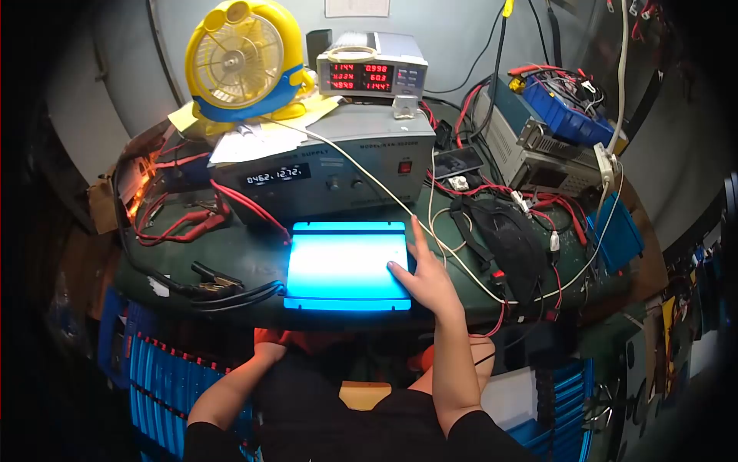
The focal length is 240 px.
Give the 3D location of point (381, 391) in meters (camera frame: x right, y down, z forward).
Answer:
(0.005, 0.459, 0.571)

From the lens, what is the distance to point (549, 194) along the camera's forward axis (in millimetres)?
612

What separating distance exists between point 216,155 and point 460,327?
51.2cm

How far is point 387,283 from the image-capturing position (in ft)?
1.342

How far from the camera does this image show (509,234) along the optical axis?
1.602ft

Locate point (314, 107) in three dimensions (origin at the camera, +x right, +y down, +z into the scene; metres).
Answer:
(-0.131, -0.249, 0.411)

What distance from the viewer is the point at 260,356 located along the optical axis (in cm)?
44.5

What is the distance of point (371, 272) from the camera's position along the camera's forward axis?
416mm

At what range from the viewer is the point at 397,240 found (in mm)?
442

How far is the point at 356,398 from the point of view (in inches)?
21.67

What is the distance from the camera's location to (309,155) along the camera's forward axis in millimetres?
383

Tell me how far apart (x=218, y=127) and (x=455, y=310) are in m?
0.583

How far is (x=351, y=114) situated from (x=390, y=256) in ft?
0.915

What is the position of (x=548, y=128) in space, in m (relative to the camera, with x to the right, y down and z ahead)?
(0.427, -0.264, 0.443)

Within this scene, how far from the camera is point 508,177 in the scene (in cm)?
61.9

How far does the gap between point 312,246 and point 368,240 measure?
0.110 m

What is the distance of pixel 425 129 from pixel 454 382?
0.455 meters
